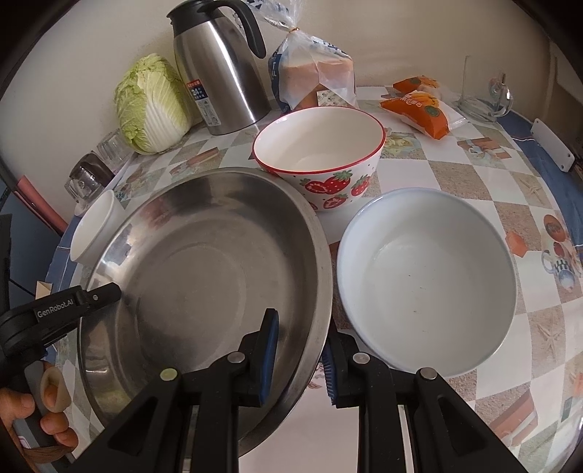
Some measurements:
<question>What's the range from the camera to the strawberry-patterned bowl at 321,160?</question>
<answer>About 0.233m.</answer>
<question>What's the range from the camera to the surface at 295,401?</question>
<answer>About 0.078m.</answer>
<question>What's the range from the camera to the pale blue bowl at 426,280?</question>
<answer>About 0.135m.</answer>
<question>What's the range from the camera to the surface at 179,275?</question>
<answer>About 0.168m.</answer>
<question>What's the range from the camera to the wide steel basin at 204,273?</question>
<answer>About 0.163m.</answer>
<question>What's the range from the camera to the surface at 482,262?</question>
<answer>About 0.106m.</answer>
